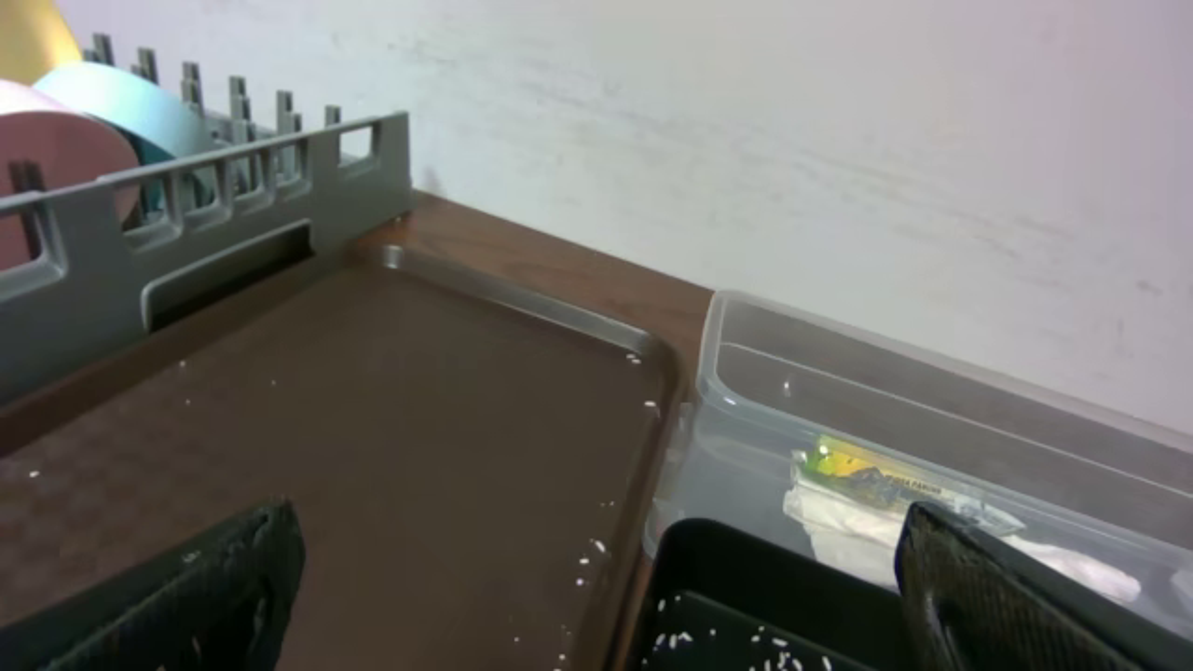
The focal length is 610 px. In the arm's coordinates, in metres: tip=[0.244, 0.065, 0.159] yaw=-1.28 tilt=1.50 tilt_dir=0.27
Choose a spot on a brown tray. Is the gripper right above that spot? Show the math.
Brown tray: at (392, 390)
Where the gripper would land: below the picture
Gap right in the picture: about -0.097 m
Gap up in the picture: about 0.246 m
Picture right, in the arm's axes = (cos(yaw), sin(yaw)) = (cos(-1.28), sin(-1.28)) = (0.287, -0.958)
Picture up, in the arm's axes = (-sin(yaw), cos(yaw)) = (0.958, 0.287)
Move = gap right * picture right + gap up * picture up = -0.097 * (0.287, -0.958) + 0.246 * (0.958, 0.287) = (0.208, 0.164) m
Target = tip + move = (0.244, 0.065) + (0.208, 0.164) = (0.452, 0.229) m
Length of the move = sqrt(0.208^2 + 0.164^2) = 0.265 m
Lined up (within 0.02 m)? 0.265 >= 0.02, so no
